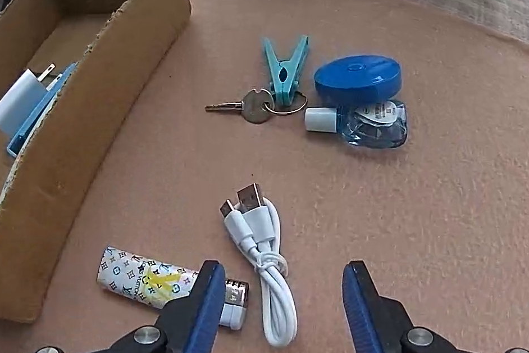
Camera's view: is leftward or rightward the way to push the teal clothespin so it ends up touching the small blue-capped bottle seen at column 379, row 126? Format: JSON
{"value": "rightward"}

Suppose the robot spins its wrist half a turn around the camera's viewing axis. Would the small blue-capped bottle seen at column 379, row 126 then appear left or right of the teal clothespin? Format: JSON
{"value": "left"}

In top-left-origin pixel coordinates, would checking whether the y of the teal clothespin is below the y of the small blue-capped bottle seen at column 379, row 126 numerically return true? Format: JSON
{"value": "yes"}

